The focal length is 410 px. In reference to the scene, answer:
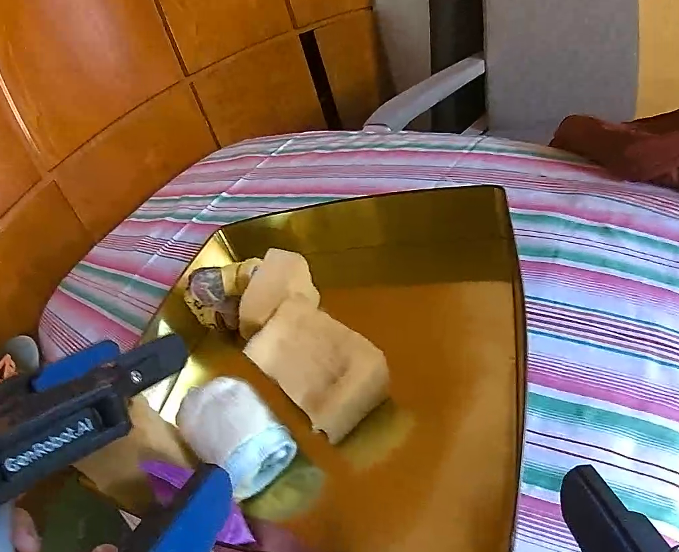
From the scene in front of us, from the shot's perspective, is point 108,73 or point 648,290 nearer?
point 648,290

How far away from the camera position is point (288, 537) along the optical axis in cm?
19.5

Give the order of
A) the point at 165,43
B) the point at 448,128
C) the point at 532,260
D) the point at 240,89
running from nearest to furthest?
the point at 532,260, the point at 165,43, the point at 240,89, the point at 448,128

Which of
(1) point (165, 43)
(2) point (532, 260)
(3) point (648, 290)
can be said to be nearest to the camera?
(3) point (648, 290)

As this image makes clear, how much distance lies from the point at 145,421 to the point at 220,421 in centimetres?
4.7

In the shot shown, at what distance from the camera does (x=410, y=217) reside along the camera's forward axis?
1.114 feet

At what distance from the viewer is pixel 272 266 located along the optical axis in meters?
0.29

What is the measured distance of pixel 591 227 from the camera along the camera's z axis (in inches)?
11.93

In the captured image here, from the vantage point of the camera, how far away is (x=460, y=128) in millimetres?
1057

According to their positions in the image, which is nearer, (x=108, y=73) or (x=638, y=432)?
(x=638, y=432)

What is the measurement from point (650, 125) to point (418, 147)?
0.32 meters

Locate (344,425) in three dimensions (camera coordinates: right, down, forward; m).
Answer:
(0.002, 0.084, 0.222)

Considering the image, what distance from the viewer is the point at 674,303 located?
22.0 cm

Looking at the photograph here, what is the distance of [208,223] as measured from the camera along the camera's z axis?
536 millimetres

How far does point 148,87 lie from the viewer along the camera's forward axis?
78.4 centimetres

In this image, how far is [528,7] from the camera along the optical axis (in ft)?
2.40

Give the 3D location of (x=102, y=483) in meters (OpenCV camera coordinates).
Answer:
(-0.151, 0.116, 0.198)

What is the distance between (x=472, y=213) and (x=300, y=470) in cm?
23.2

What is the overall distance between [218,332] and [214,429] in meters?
0.15

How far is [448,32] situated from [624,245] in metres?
0.93

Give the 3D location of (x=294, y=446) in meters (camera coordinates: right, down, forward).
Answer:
(-0.027, 0.096, 0.219)

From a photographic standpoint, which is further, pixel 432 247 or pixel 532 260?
pixel 432 247

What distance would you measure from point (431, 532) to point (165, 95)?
965 millimetres
